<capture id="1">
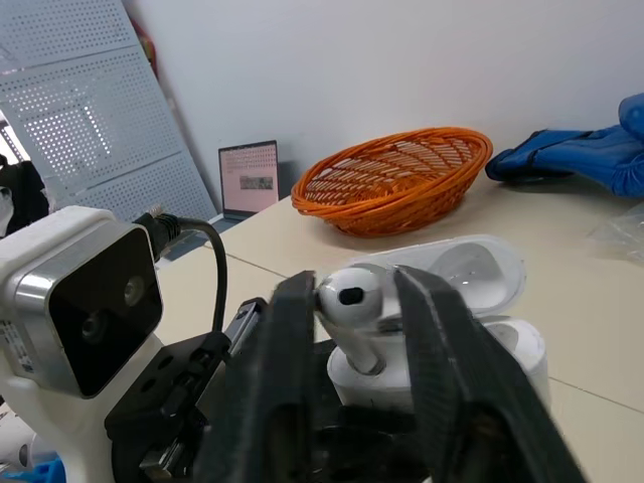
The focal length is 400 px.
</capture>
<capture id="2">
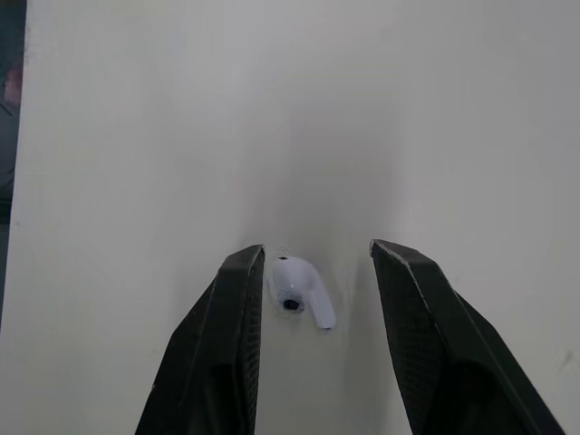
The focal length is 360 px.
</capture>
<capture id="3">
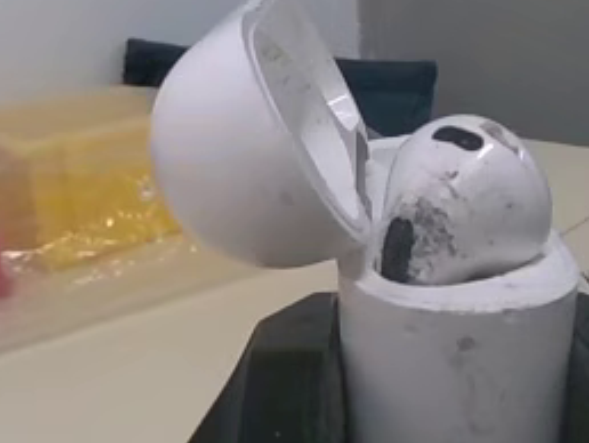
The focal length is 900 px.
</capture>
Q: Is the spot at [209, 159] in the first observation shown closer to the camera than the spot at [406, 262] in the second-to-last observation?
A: No
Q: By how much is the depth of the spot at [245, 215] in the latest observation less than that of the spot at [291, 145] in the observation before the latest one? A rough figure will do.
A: 4 cm
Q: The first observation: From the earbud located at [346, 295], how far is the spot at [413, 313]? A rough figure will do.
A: 2 cm
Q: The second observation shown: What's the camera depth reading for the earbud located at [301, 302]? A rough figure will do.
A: 11 cm
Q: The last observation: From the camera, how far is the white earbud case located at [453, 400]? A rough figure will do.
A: 7 cm
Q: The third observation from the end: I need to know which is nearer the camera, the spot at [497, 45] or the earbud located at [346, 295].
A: The earbud located at [346, 295]
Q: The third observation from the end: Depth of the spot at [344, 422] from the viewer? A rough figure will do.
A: 11 cm
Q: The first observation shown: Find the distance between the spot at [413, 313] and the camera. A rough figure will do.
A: 8 cm
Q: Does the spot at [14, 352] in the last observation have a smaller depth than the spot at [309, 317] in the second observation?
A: No
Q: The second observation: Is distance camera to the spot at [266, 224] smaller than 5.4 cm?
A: No
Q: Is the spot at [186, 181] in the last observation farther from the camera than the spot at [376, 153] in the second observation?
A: No
